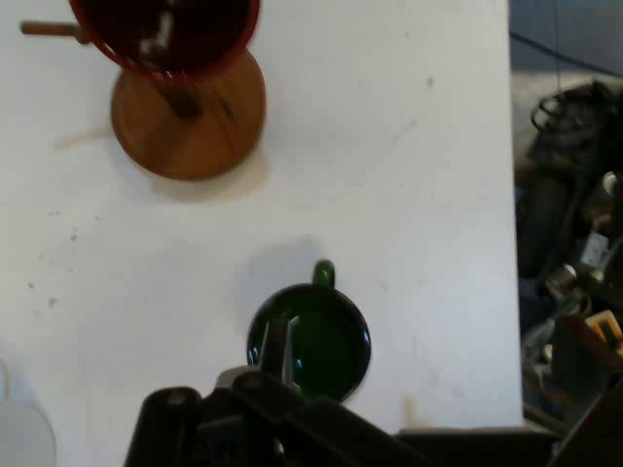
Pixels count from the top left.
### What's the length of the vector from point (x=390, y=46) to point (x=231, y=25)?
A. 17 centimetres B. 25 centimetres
B

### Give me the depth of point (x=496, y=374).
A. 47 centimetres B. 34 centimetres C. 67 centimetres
A

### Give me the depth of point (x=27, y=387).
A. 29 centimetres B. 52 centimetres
B

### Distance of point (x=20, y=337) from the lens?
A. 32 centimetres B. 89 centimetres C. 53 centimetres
C

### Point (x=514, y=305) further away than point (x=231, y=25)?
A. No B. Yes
B

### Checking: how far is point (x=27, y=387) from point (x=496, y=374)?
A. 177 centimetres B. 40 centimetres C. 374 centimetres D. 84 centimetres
B

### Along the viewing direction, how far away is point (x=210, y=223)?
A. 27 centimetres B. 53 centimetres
B

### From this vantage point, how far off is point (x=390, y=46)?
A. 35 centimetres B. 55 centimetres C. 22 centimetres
B

